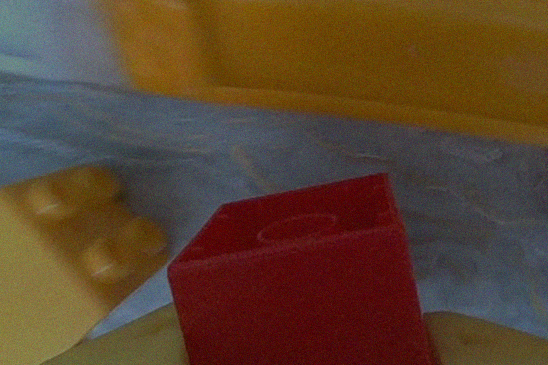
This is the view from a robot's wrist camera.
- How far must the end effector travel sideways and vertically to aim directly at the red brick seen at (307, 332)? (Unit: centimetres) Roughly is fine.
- 0 cm left, then 2 cm up
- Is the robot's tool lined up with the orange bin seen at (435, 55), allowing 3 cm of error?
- nope
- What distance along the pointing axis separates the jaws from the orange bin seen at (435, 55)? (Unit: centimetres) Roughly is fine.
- roughly 1 cm
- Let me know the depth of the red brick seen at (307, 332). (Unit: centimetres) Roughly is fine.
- roughly 7 cm
